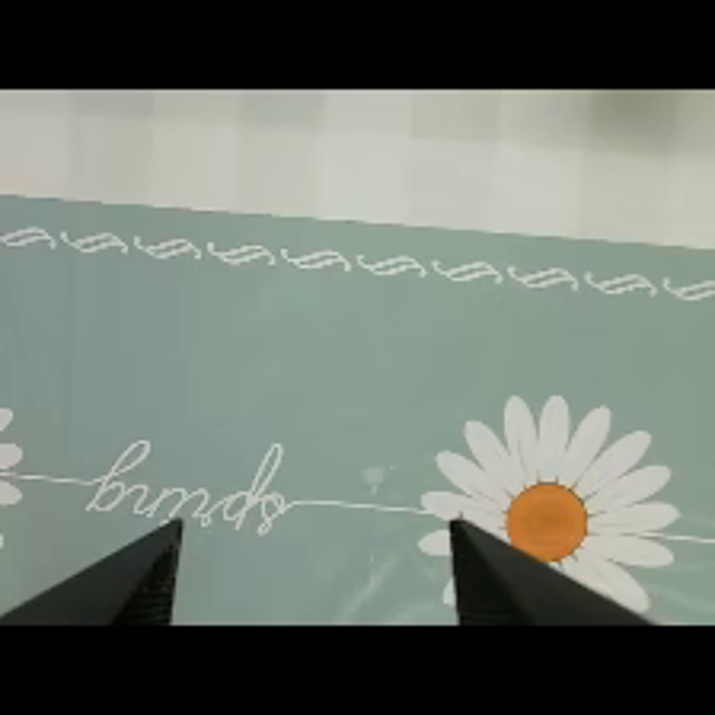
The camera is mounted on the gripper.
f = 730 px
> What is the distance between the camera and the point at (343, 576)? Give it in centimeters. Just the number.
36.3
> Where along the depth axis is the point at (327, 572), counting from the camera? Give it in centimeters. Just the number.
36.3
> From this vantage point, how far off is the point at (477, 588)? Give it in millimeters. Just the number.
173
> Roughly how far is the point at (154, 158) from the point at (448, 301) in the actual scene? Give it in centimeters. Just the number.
15.8
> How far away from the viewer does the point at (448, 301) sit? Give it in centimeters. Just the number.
35.3
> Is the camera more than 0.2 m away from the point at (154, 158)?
Yep
